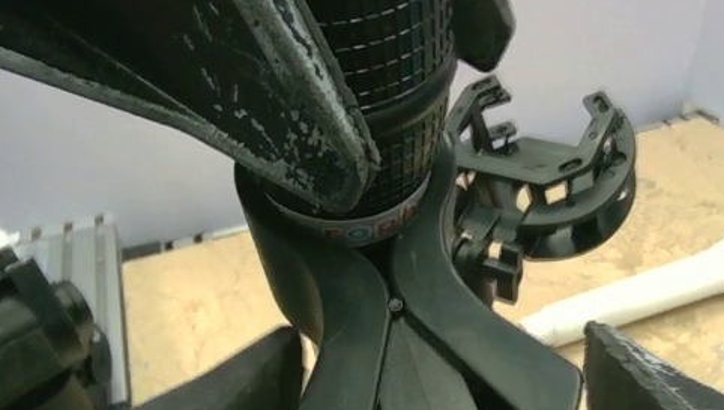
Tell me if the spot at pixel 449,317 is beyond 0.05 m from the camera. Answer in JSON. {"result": true}
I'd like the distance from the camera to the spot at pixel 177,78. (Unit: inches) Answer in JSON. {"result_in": 4}
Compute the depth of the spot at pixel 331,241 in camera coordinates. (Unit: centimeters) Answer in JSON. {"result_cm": 13}
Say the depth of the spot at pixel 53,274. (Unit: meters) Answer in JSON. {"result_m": 0.63}
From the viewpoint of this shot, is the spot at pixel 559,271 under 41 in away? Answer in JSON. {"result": true}
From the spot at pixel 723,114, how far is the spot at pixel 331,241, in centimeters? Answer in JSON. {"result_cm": 84}
